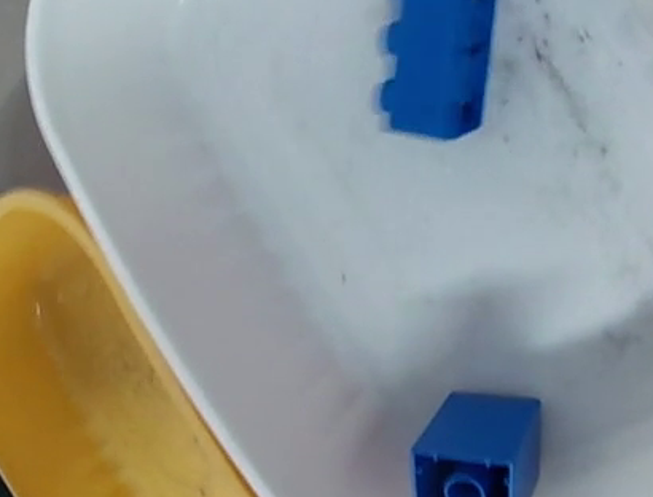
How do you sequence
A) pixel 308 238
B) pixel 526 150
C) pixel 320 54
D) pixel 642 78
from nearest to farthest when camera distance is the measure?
pixel 642 78 < pixel 526 150 < pixel 320 54 < pixel 308 238

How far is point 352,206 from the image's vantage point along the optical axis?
22.4 cm

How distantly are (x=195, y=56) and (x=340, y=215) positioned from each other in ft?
0.256

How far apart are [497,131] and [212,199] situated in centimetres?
9.8

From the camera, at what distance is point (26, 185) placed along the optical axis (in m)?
0.310

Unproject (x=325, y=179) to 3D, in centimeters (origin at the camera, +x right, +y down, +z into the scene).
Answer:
(0.0, -2.3, 22.5)

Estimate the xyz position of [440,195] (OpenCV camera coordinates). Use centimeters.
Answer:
(3.5, -1.7, 20.9)

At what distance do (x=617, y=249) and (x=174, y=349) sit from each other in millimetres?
133

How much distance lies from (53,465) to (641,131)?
30.0 cm

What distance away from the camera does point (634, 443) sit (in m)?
0.194

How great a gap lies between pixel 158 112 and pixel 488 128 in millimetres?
111

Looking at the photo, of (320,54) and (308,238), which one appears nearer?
(320,54)

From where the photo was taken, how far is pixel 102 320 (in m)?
0.300

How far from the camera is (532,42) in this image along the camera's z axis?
181 millimetres

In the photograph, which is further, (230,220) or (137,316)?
(230,220)

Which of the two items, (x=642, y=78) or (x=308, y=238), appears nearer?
(x=642, y=78)

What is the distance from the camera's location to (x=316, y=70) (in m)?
0.216

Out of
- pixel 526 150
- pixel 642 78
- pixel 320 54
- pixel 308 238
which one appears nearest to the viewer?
pixel 642 78

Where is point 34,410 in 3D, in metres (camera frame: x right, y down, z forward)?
(-0.149, 0.081, 0.309)

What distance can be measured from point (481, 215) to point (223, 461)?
11.0cm

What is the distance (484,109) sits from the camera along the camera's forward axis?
0.622 ft

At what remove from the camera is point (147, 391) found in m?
0.299

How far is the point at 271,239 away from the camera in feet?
0.776
